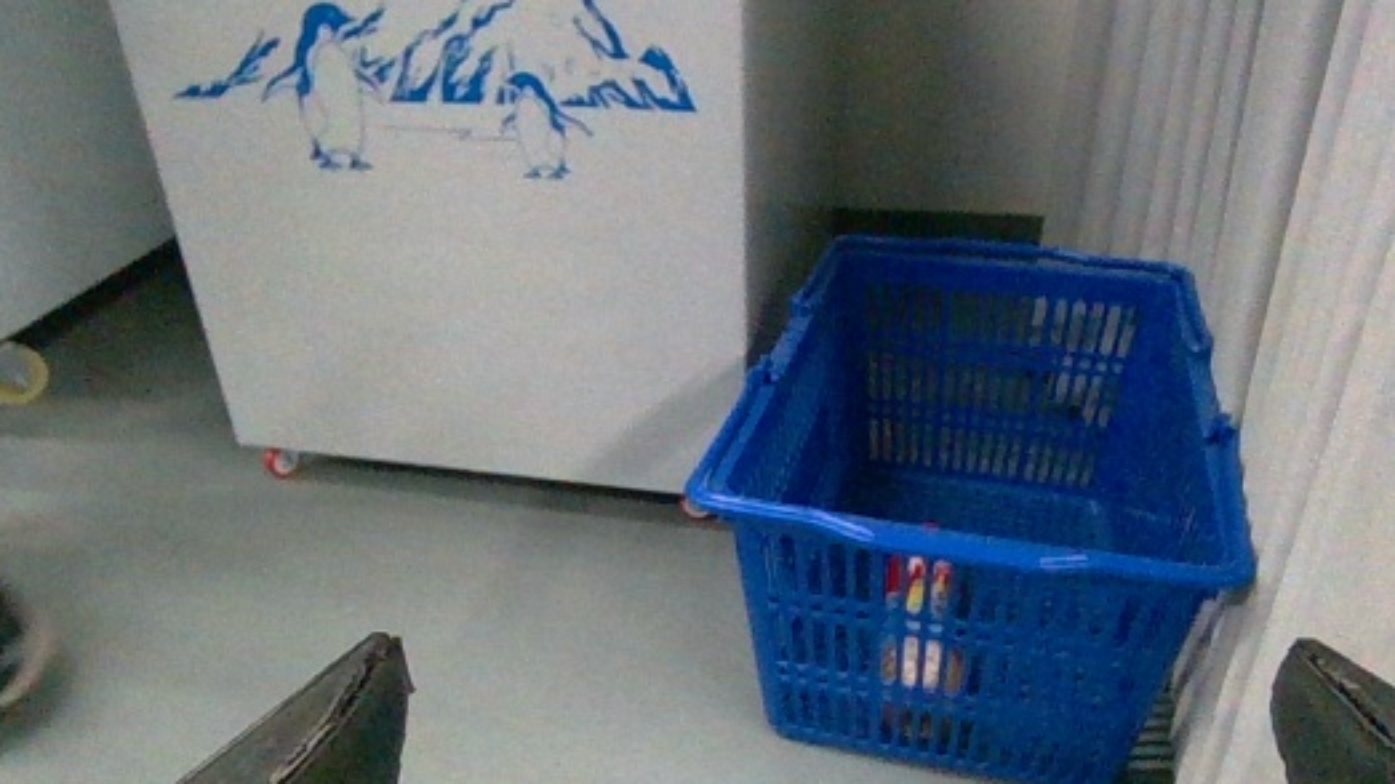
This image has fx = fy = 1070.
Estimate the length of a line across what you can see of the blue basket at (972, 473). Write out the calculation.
Actual size ~ 33.2 cm
Opposite edges: (695, 475), (1248, 546)
Size in the image = sqrt((1248 - 695)**2 + (546 - 475)**2) = 558 px
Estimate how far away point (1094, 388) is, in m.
0.974
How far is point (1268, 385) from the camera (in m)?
0.631
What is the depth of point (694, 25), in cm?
74.8
